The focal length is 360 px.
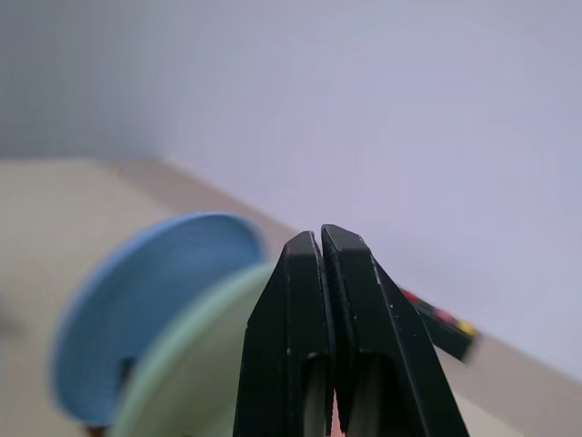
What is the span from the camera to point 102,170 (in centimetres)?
85.4

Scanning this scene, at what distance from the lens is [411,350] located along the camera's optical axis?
59 mm

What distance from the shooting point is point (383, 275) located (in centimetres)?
7.2

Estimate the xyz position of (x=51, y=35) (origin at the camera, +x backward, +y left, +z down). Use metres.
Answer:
(-0.834, 0.551, -0.427)

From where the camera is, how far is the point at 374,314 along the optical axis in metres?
0.063

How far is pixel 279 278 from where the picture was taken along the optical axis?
0.232 ft

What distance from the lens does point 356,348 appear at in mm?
58

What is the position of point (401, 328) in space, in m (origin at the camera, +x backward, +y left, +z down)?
(-0.062, -0.020, 0.019)

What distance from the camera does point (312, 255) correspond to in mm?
75

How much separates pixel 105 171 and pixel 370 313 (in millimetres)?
914

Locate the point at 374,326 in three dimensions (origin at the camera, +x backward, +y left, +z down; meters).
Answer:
(-0.061, -0.015, 0.018)

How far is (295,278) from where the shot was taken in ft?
0.226

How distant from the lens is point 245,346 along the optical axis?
61 millimetres
